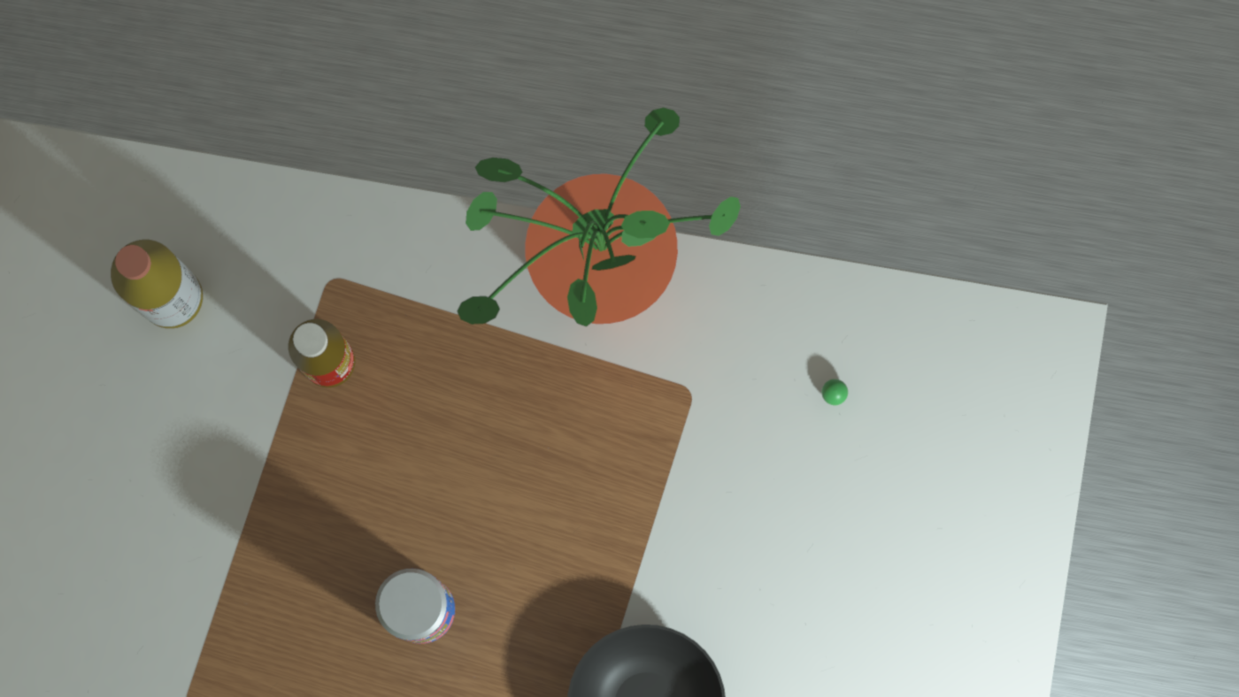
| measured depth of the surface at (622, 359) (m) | 2.59 |
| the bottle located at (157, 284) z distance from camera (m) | 2.44 |
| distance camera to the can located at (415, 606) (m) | 2.44 |
